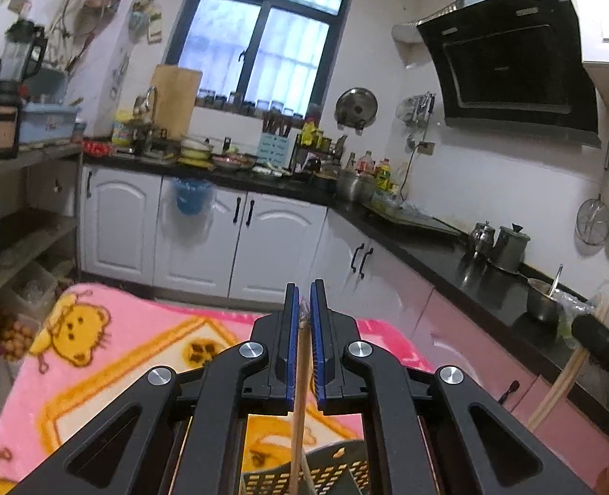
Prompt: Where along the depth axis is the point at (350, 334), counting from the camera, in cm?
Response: 9.0 cm

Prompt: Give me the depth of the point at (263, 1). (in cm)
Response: 152.1 cm

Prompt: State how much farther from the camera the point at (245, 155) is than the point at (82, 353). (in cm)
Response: 125.1 cm

